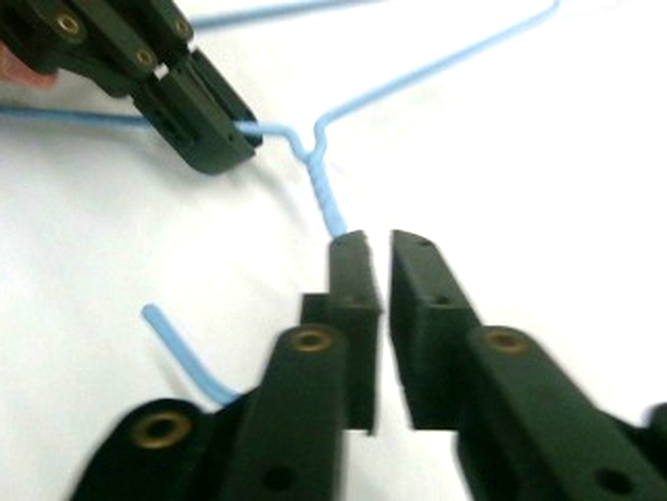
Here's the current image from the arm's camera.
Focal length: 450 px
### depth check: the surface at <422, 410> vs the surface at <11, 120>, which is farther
The surface at <11, 120>, I'd say.

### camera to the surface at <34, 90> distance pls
Depth: 19.8 cm.

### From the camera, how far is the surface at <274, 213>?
Somewhere near 17.4 cm.

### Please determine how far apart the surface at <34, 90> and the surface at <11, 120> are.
Looks like 1.7 cm.

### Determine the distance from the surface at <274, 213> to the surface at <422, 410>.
Around 11.2 cm, point to point.

